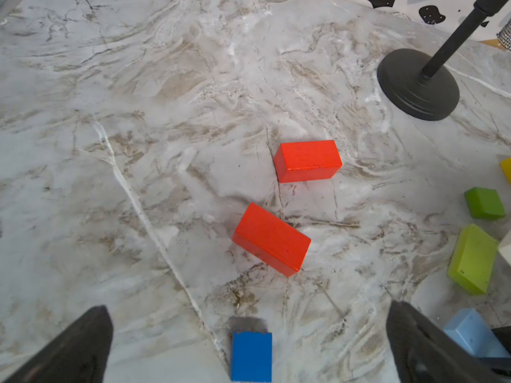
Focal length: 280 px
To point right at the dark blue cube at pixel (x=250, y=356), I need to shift 1 millimeter to the right and 124 millimeters down.
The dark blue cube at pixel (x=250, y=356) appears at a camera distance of 208 millimeters.
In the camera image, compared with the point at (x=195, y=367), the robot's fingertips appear higher.
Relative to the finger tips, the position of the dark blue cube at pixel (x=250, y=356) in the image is lower.
